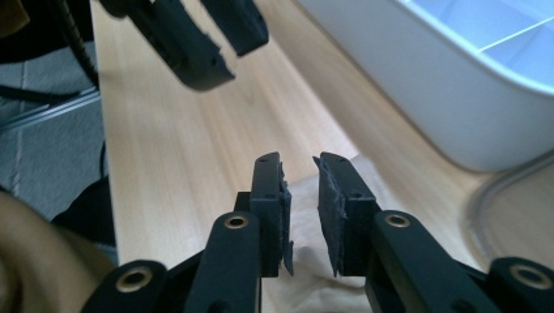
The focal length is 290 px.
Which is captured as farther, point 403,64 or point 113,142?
point 113,142

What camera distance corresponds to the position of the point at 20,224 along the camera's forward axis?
8.23 inches

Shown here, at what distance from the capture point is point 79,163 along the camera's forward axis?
3.565ft

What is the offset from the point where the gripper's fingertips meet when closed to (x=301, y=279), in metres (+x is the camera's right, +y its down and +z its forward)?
(0.005, 0.064, 0.048)

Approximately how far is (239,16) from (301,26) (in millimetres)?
160

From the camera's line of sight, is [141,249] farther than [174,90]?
No

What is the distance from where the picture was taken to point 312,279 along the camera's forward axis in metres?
0.159

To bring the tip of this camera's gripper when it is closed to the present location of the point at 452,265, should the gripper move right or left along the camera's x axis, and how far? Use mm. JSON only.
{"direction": "right", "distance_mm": 25}

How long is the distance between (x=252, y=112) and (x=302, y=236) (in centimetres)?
10.9

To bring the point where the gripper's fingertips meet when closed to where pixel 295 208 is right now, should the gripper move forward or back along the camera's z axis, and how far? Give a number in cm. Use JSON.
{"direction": "forward", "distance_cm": 7.2}

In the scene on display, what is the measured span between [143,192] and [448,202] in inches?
8.15

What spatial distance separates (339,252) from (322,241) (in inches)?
3.84

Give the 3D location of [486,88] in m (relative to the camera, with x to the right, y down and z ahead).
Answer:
(0.098, -0.032, 0.131)

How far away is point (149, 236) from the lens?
0.188m

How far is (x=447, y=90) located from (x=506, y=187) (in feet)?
0.251

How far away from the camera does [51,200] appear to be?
1.017 metres

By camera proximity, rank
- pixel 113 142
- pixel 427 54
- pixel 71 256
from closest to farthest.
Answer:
pixel 427 54
pixel 71 256
pixel 113 142

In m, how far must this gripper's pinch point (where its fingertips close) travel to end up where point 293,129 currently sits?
0.110

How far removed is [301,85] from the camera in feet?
0.792

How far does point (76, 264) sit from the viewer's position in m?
0.204

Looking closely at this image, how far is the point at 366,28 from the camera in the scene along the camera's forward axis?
0.199 meters

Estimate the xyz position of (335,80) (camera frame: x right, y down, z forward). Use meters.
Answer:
(0.049, -0.064, 0.240)

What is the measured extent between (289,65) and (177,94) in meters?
0.104

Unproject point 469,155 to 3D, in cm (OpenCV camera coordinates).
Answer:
(11.5, 0.0, 16.9)

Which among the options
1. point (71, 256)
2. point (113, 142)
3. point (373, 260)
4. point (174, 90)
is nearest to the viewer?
point (373, 260)

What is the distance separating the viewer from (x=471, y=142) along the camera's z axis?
0.160 meters

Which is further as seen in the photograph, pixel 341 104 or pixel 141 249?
pixel 341 104
